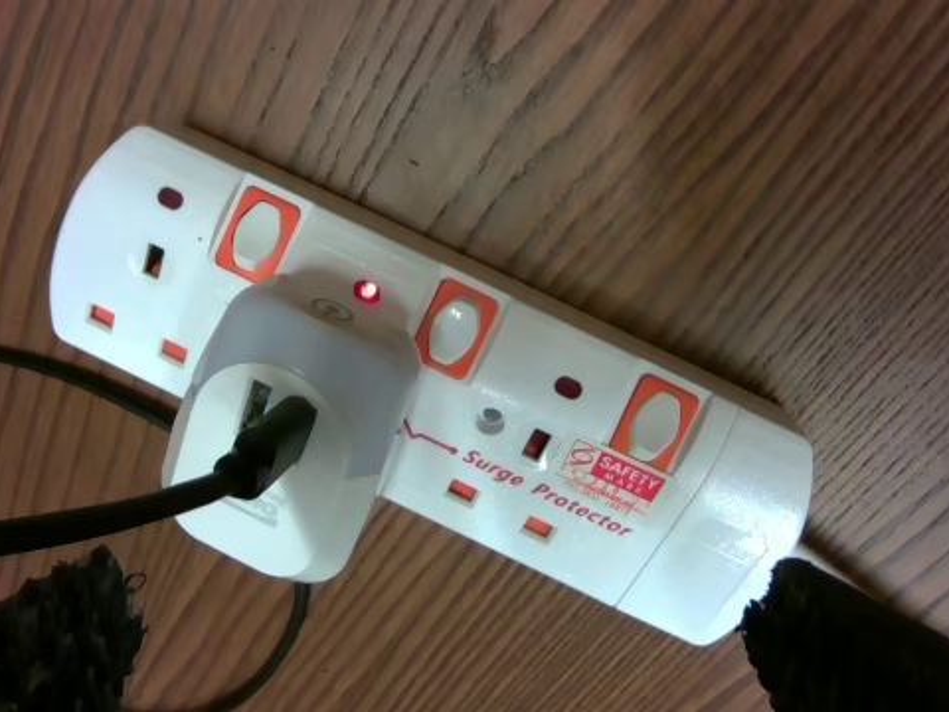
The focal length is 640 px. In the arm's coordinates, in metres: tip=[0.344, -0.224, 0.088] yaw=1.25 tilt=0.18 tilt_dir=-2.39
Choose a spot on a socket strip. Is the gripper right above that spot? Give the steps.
Socket strip: pixel (588, 455)
Going straight down, the gripper lands at: (500, 405)
Gap right in the image ≈ 0.022 m
Gap up in the image ≈ -0.012 m
Image right, in the arm's axes = (cos(yaw), sin(yaw)) = (cos(1.25), sin(1.25)) = (0.315, 0.949)
Image up, in the arm's axes = (-sin(yaw), cos(yaw)) = (-0.949, 0.315)
Move = gap right × image right + gap up × image up = 0.022 × (0.315, 0.949) + (-0.012) × (-0.949, 0.315) = (0.018, 0.017) m
Target = tip + move = (0.344, -0.224) + (0.018, 0.017) = (0.362, -0.207) m
Distance to move = √(0.018² + 0.017²) = 0.025 m
Lined up (within 0.02 m)? 0.025 ≥ 0.02, so no
